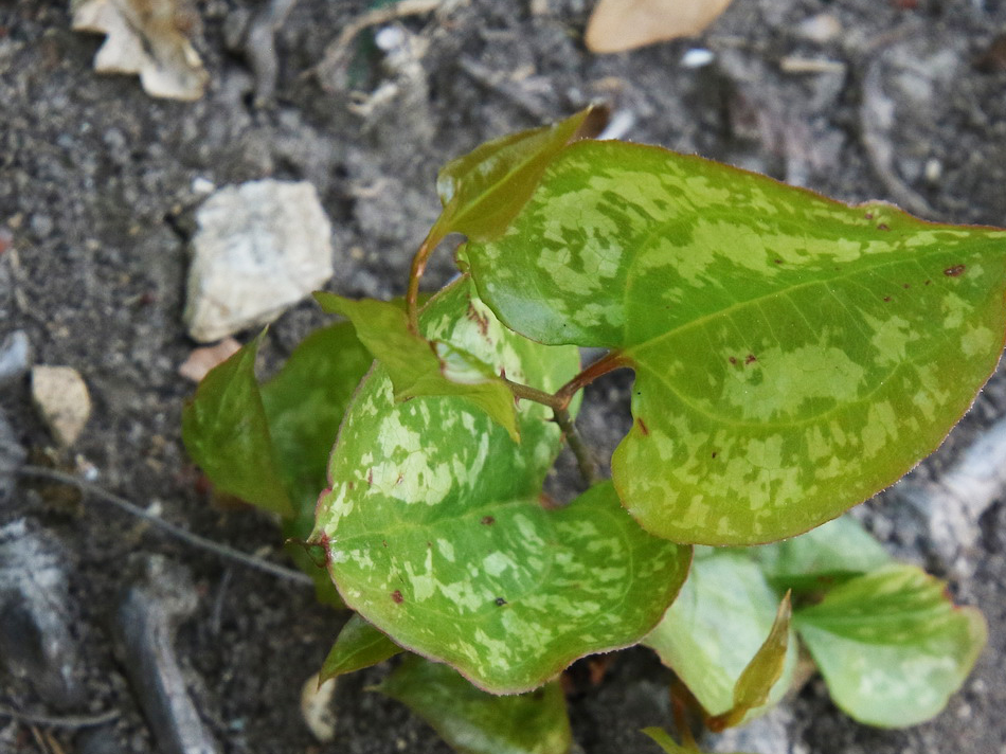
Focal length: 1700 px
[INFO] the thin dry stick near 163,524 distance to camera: 24 cm.
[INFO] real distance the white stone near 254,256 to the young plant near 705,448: 10 cm.
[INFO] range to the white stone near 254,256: 26 cm.
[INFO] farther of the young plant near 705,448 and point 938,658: Point 938,658.
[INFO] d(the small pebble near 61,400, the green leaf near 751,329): 11 cm.
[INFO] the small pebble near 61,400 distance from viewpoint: 25 cm.
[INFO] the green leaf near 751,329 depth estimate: 19 cm.
